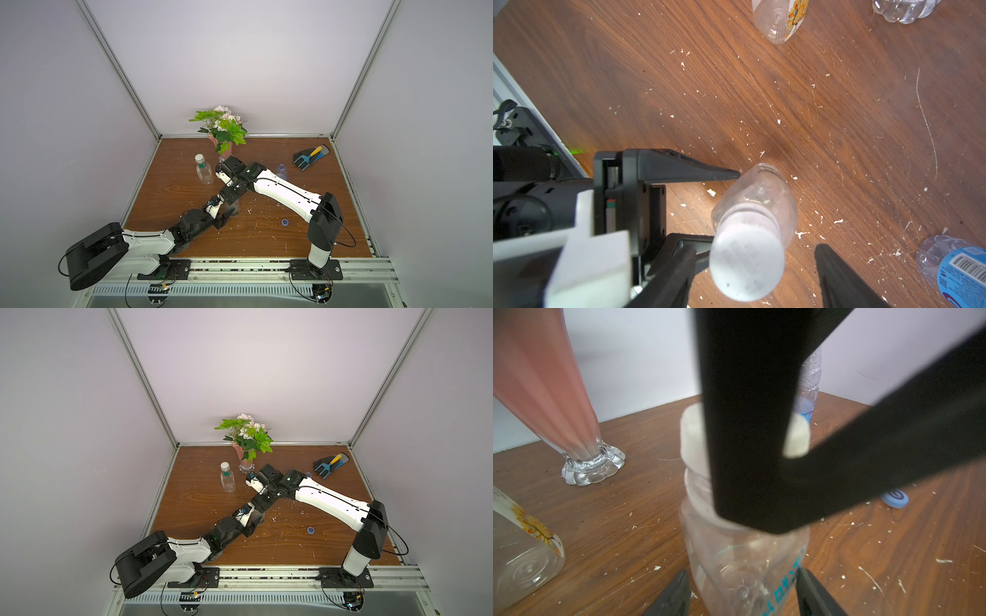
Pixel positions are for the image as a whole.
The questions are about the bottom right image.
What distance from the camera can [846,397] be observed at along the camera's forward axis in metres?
0.566

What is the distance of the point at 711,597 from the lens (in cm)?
8.6

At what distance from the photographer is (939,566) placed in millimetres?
192

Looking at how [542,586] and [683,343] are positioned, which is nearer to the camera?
[542,586]

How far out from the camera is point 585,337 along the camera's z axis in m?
0.361

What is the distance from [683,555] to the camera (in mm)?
197

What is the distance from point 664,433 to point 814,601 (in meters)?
0.402

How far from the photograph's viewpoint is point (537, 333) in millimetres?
174

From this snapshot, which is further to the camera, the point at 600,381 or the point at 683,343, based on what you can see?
the point at 683,343

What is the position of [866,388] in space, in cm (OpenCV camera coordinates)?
(38.1, -24.6, 51.8)

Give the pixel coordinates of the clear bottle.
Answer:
[746,561]

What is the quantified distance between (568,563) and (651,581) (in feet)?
0.326

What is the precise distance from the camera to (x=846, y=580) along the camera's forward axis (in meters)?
0.181

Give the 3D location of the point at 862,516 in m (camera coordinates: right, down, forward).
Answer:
(0.171, 0.052, 0.241)

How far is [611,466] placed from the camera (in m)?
0.292

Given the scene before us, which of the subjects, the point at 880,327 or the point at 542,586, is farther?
the point at 880,327

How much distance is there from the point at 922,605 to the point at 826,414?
41.6 centimetres

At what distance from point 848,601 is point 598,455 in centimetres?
38.2
